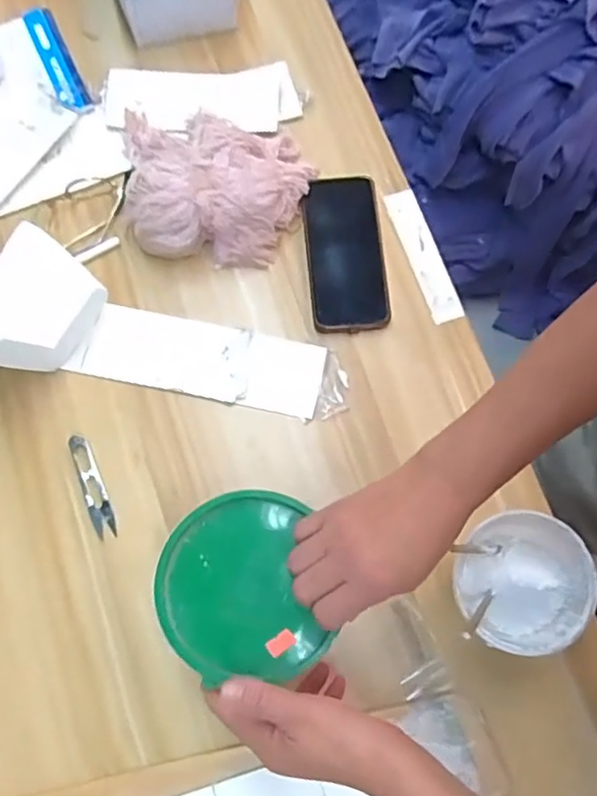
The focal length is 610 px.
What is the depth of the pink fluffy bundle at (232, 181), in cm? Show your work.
Opposite edges: (126, 189), (309, 189)
Real size ≈ 18.3 cm
Size in the image = 309 − 126 = 183 px
Depth = focal length × real size / size in the image = 610 × 18.3 / 183 = 61.0 cm
